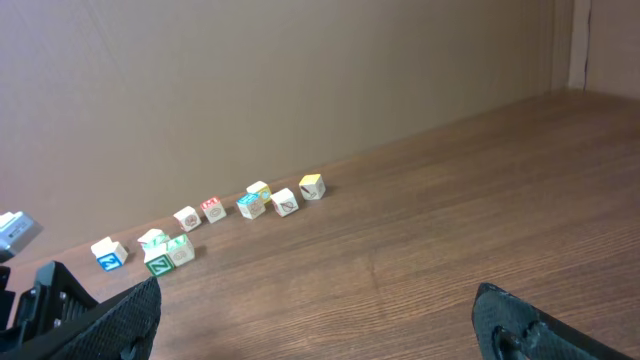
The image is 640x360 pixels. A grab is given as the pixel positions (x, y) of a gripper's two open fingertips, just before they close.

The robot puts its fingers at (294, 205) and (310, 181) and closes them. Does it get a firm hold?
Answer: No

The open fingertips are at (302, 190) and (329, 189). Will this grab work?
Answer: Yes

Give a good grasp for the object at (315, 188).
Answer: [[312, 204], [325, 180]]

